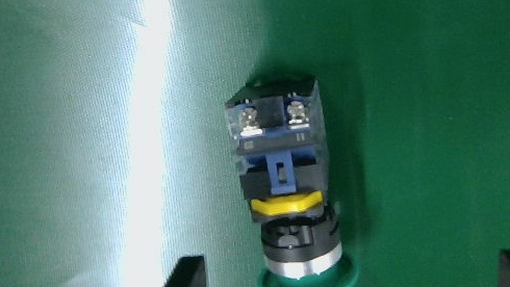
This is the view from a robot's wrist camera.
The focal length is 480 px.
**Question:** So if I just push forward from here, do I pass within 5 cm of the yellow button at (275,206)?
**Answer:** Yes.

